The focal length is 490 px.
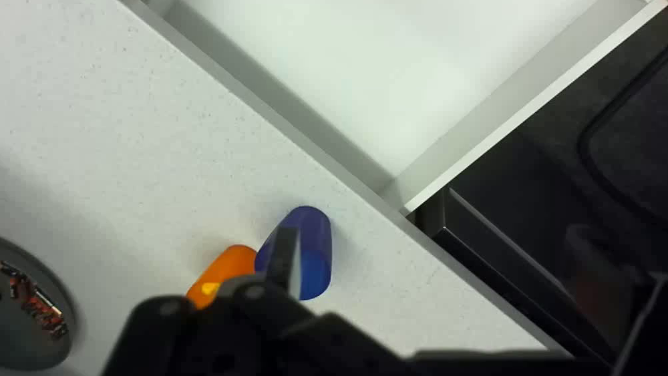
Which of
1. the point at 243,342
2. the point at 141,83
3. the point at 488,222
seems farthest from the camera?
the point at 488,222

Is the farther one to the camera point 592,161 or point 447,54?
point 592,161

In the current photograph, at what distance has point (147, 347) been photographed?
0.315ft

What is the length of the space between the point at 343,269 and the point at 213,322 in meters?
0.467

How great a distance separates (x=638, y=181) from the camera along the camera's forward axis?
4.387 feet

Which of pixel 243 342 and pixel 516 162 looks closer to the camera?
pixel 243 342

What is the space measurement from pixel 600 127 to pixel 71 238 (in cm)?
123.7

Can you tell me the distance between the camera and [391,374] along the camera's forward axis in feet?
0.271

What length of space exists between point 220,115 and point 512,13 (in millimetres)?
337

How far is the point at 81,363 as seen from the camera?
2.506 feet

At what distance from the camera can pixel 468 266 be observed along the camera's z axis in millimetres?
657

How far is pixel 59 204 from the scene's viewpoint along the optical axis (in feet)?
1.943

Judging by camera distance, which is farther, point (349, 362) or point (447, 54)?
point (447, 54)

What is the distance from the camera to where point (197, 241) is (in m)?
0.588

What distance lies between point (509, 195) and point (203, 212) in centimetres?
56.8

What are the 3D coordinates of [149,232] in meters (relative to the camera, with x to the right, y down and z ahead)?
(-0.223, 0.053, 0.592)

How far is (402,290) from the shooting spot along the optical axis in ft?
1.888

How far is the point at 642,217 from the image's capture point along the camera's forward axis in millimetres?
1388

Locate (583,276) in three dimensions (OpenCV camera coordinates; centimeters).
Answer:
(7.4, 2.6, 14.6)

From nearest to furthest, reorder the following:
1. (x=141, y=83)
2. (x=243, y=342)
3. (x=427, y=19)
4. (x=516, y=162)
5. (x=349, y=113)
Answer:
(x=243, y=342) < (x=141, y=83) < (x=427, y=19) < (x=349, y=113) < (x=516, y=162)

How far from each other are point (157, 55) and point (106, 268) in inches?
12.38

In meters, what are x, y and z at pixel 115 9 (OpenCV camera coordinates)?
(-0.203, -0.166, 0.452)

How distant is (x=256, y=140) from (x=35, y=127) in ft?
0.823
